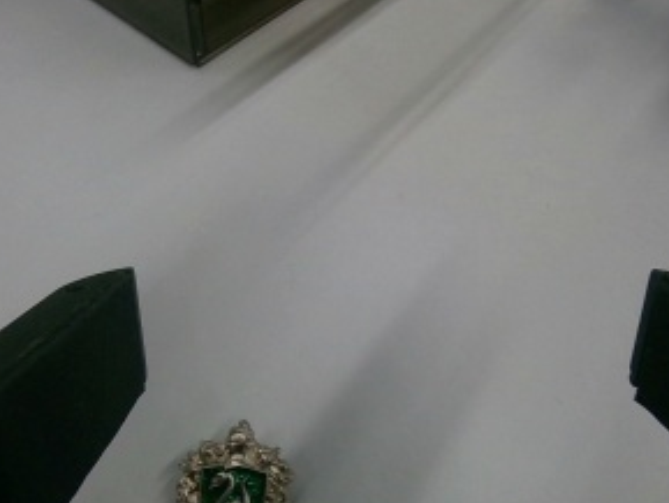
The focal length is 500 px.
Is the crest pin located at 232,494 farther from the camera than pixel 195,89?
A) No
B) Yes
A)
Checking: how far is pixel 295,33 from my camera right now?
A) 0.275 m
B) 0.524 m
A)
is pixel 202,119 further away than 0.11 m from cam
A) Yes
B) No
A)
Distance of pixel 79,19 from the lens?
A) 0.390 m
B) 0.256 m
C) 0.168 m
B)
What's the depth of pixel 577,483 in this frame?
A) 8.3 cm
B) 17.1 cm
B)
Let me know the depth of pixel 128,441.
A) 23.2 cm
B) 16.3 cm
B)
